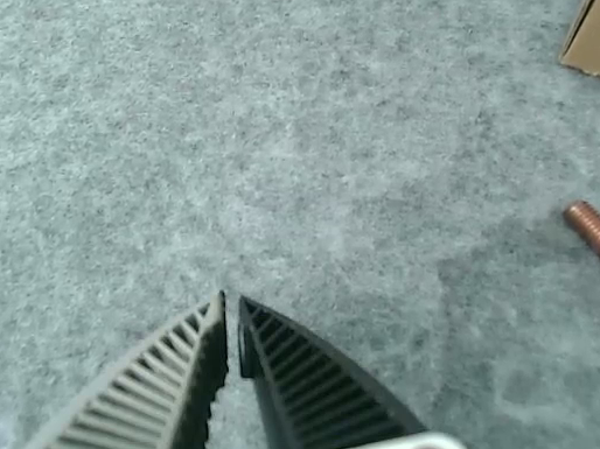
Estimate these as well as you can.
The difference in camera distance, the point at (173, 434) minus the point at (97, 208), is -111 mm.
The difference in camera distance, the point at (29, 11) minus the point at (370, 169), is 40 mm.
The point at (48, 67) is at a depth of 218 mm.
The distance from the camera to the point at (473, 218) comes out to 181 mm.
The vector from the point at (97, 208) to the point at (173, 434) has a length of 130 mm.
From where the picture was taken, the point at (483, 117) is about 196 mm away.
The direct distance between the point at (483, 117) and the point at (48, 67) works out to 176 mm.
